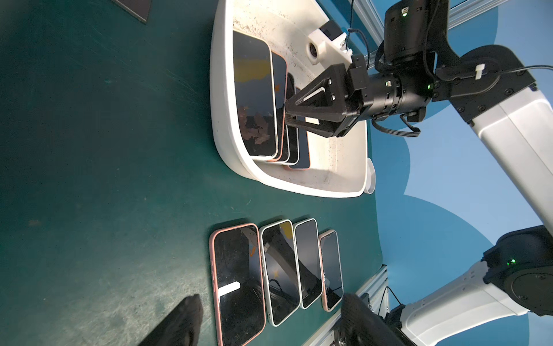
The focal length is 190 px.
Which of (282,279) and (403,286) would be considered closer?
(282,279)

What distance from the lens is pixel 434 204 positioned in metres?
0.614

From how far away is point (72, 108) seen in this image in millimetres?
161

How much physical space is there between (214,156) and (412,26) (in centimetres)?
28.3

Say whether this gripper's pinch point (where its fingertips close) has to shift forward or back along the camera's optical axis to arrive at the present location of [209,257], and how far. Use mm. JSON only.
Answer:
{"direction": "forward", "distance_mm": 144}

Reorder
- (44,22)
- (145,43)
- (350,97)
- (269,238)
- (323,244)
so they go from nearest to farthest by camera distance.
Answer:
(44,22)
(145,43)
(350,97)
(269,238)
(323,244)

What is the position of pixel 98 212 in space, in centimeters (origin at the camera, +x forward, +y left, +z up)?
(16.9, 15.3, -2.1)

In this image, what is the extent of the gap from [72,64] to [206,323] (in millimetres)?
274

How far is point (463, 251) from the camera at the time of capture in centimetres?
57.9

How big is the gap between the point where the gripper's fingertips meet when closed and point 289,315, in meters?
0.274

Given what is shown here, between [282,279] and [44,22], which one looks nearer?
[44,22]

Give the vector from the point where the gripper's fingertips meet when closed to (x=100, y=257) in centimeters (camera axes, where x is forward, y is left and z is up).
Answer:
(7.3, 15.0, -0.6)

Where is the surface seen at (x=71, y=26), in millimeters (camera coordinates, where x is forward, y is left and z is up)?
(164, 170, 128)

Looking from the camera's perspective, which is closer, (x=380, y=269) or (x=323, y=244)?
(x=323, y=244)

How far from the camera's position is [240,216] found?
0.275 metres

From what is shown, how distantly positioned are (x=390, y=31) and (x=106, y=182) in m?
0.358

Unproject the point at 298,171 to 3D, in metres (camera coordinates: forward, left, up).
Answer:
(0.373, -0.049, 0.027)

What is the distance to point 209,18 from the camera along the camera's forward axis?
0.256m

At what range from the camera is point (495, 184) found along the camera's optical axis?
532 mm

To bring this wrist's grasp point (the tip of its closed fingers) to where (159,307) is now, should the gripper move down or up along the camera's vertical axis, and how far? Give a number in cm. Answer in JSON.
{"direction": "down", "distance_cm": 6.4}

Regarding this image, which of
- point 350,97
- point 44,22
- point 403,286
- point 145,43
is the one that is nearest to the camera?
point 44,22

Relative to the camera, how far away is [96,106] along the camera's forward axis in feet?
0.564

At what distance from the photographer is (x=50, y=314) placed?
0.146 m

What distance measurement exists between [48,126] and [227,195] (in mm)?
169

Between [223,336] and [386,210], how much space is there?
659 mm

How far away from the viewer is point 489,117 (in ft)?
0.701

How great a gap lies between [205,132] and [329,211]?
1.054 ft
